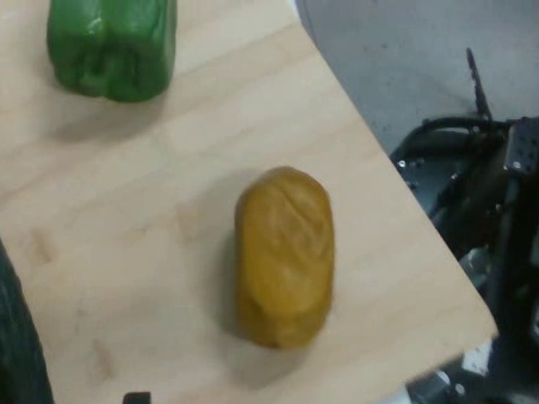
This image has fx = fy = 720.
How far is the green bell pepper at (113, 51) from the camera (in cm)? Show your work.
Real size ≈ 6.7 cm
Opposite edges: (48, 51), (174, 51)
Size in pixels = 174 − 48 = 126 px
Depth = focal length × real size ÷ size in pixels = 720 × 6.7 ÷ 126 = 38.3 cm
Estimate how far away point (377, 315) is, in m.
0.38
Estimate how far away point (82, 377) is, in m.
0.37
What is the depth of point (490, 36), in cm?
106.4
